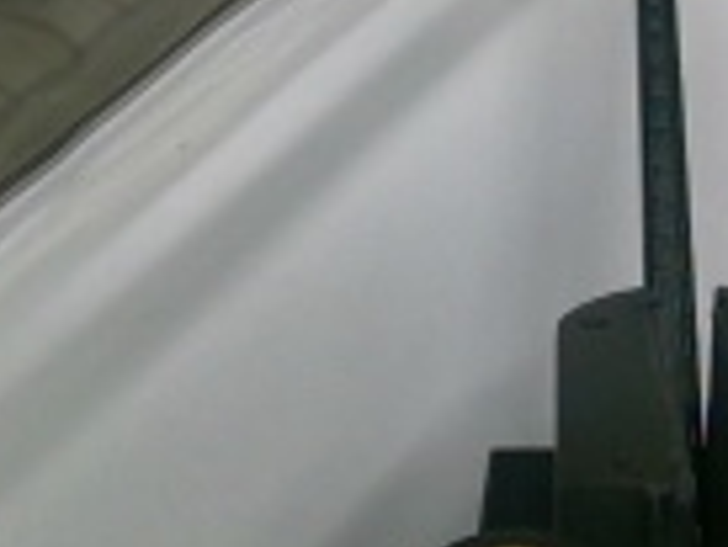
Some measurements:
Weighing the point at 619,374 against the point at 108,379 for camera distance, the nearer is the point at 619,374.
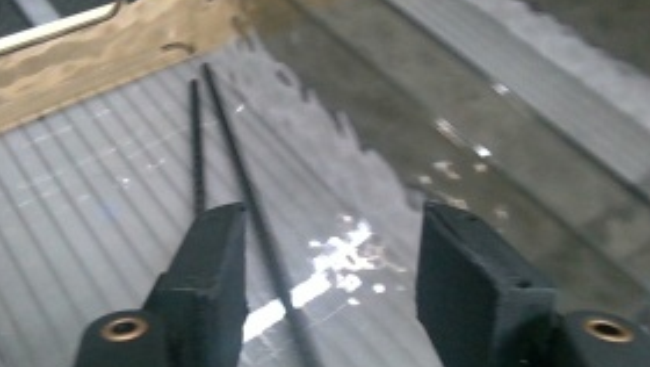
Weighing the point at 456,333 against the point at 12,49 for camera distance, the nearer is the point at 456,333.
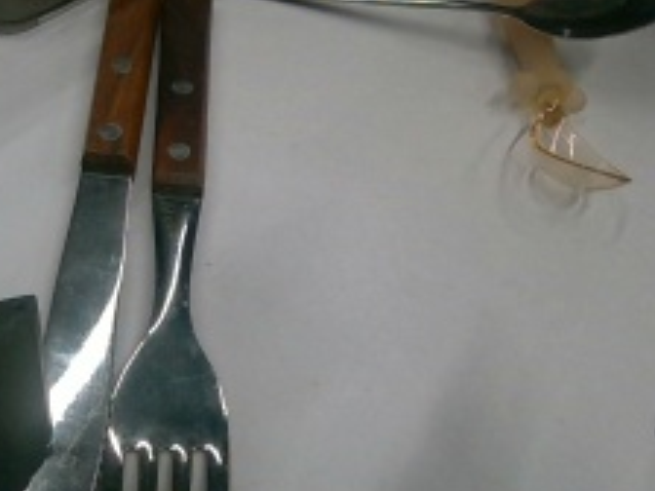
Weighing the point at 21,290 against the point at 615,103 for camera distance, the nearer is the point at 21,290.
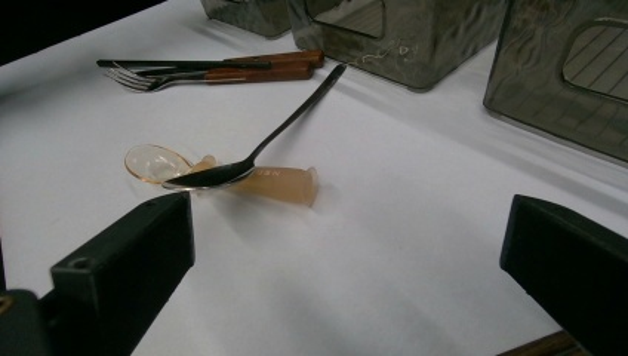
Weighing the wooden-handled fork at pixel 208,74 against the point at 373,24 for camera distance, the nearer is the point at 373,24.
